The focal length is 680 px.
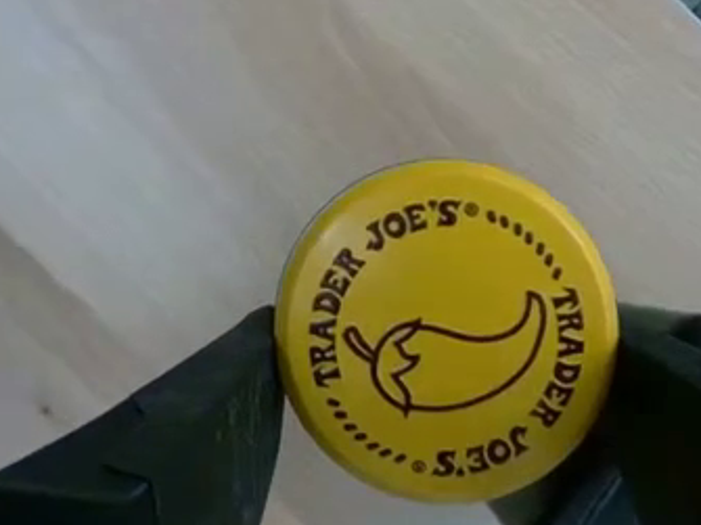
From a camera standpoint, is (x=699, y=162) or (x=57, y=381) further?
(x=57, y=381)

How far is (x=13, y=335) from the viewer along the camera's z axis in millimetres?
343

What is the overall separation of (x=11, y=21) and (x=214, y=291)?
10.0 centimetres

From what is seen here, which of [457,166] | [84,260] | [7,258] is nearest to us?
[457,166]

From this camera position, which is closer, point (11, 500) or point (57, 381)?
point (11, 500)

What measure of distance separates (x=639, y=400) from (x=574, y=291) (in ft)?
0.05

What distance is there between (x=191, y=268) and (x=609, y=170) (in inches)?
5.16

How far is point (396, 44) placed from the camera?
0.20m

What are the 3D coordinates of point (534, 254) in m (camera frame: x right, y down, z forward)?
(0.025, -0.001, 0.090)

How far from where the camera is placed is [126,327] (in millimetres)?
201

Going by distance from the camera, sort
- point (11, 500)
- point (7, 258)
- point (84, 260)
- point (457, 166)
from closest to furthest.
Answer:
point (11, 500) → point (457, 166) → point (84, 260) → point (7, 258)

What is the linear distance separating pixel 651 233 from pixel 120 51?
17.1 centimetres

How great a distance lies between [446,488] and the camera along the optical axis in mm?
93

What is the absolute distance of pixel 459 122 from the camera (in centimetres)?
20.5

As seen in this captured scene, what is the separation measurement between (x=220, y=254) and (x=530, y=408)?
0.13m

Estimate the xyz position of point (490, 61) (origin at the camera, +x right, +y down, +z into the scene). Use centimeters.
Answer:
(4.4, -6.2, 20.5)

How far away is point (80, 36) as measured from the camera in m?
0.20

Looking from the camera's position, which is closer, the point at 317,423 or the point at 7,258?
the point at 317,423

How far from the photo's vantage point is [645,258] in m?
0.21

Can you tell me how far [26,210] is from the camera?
0.657 ft

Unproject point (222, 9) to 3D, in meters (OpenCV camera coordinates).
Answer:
(-0.038, -0.077, 0.203)

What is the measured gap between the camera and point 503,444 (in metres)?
0.09

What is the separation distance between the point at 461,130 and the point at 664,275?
3.05 inches
